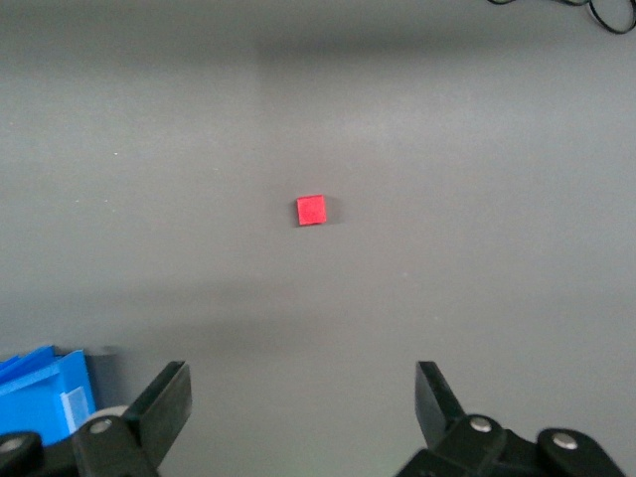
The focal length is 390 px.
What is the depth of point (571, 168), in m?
0.56
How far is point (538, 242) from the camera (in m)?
0.57
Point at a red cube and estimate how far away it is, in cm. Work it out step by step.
Pixel: (312, 209)
Edges: (310, 195), (313, 224)
Span in the image = sqrt((313 - 310)^2 + (224 - 195)^2) = 29 px
Actual span ≈ 4.0 cm
Distance from the camera = focal length * actual span / span in the image = 390 * 4.0 / 29 = 53.8 cm
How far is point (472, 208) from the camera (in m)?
0.56
